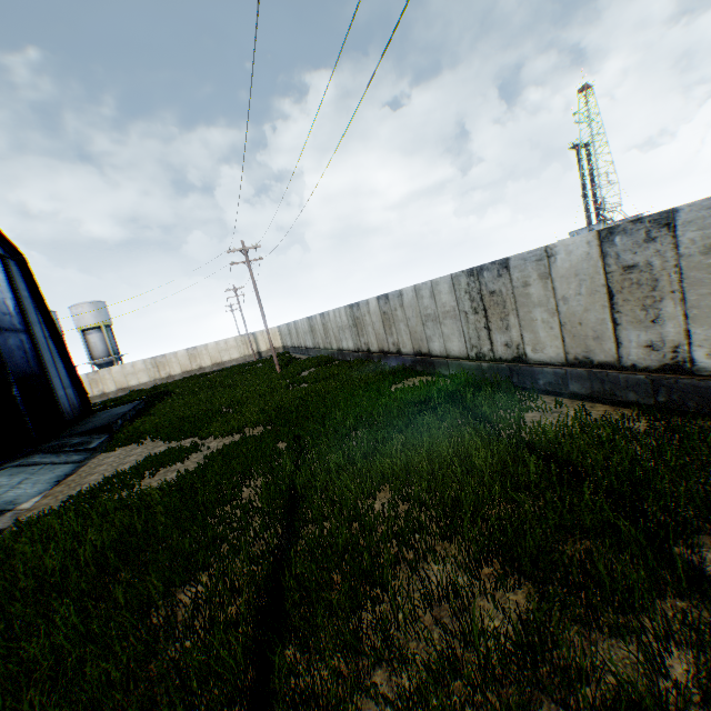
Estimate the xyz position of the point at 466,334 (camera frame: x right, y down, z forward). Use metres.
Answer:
(3.70, -0.69, 11.90)

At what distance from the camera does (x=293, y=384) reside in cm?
1962

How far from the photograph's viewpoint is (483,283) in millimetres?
10492

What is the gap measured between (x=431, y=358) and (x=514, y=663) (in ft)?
38.2

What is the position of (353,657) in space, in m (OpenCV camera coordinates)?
(-0.02, 2.96, 3.49)

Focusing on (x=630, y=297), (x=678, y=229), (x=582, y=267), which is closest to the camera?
(x=678, y=229)

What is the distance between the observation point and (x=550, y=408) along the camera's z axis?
8.14 metres

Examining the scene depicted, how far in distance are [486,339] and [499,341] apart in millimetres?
550

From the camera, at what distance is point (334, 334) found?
25.5 m

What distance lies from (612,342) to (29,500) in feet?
55.7

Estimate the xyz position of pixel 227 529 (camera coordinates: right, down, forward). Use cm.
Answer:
(-242, 328, 670)

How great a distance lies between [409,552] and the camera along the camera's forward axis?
495 centimetres

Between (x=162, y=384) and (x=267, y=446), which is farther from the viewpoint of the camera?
(x=162, y=384)

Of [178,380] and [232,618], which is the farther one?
[178,380]

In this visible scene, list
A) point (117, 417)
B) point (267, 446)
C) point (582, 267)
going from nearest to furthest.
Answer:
point (582, 267) < point (267, 446) < point (117, 417)

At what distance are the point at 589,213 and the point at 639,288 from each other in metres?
86.3

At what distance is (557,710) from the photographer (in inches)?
111

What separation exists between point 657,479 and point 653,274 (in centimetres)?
393

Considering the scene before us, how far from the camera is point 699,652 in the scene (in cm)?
296

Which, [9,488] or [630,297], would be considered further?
[9,488]

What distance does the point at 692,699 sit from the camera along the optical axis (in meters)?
2.68

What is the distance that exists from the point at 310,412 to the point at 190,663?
358 inches

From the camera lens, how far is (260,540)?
19.5ft
